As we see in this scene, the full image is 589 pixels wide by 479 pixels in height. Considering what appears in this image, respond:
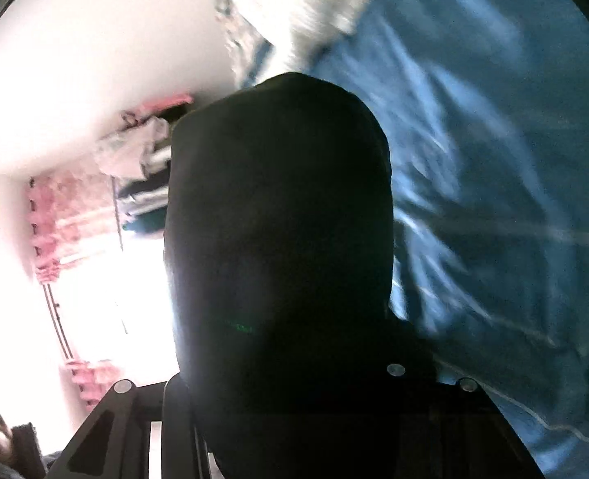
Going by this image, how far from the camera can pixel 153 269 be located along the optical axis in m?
1.65

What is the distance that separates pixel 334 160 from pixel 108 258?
2.16 metres

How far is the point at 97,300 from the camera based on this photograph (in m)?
1.62

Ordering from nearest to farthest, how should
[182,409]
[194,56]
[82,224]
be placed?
[182,409] → [194,56] → [82,224]

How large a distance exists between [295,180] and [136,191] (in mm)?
1656

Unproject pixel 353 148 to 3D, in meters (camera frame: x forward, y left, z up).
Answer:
(0.079, -0.020, 0.031)

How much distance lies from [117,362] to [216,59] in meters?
2.50

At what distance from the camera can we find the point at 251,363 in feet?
0.22

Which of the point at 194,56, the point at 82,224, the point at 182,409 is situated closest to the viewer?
the point at 182,409

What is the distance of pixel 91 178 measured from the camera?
1556mm

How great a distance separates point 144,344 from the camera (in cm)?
175.5

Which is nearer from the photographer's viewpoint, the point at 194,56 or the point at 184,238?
the point at 184,238

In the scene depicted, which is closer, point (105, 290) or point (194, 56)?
point (194, 56)

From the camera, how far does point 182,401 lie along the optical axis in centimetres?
6.5

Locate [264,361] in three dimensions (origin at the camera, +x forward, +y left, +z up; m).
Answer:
(0.066, 0.009, -0.035)

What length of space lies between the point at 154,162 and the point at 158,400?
1580mm

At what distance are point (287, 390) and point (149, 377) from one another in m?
2.47

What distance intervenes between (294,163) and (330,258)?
3.1 cm

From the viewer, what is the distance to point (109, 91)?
3.139ft

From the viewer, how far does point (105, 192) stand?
158.8 cm

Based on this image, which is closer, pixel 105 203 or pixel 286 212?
pixel 286 212

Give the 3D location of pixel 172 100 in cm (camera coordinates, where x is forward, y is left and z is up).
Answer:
(134.1, 80.6, 93.3)

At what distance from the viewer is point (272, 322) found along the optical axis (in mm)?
68
